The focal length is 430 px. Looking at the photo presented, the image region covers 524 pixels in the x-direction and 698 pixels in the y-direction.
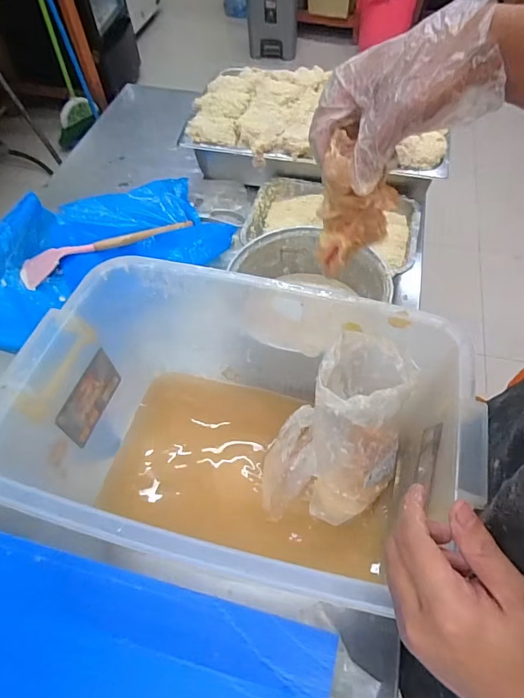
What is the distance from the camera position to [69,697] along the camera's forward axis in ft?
1.272

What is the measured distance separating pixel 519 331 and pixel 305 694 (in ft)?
3.100

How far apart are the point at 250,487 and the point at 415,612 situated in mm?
345

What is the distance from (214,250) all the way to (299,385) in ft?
0.997

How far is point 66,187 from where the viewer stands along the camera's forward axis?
36.38 inches

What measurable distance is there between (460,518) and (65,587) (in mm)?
399

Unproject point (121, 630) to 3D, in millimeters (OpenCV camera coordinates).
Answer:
(-135, 272, 416)

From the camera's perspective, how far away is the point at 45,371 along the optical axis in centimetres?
43.3

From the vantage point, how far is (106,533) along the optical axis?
0.330 m

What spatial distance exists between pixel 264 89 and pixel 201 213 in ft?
0.944

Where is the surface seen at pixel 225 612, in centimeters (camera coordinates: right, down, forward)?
(-3.4, 25.7, 41.5)

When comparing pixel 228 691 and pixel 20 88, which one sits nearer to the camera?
pixel 228 691

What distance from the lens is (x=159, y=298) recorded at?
523 mm

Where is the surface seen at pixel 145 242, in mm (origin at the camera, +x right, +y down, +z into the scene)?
(-207, -191, 800)

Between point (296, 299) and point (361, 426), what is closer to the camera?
point (361, 426)

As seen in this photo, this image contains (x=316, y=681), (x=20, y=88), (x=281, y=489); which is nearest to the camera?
(x=316, y=681)

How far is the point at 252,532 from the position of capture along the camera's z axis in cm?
52.4

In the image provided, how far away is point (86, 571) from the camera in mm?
449

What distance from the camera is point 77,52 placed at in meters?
2.076

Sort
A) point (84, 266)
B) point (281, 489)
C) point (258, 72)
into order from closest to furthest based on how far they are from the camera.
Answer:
point (281, 489) → point (84, 266) → point (258, 72)

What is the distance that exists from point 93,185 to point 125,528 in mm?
807

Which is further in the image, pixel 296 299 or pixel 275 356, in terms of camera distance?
pixel 275 356

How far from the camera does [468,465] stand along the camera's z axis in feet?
1.145
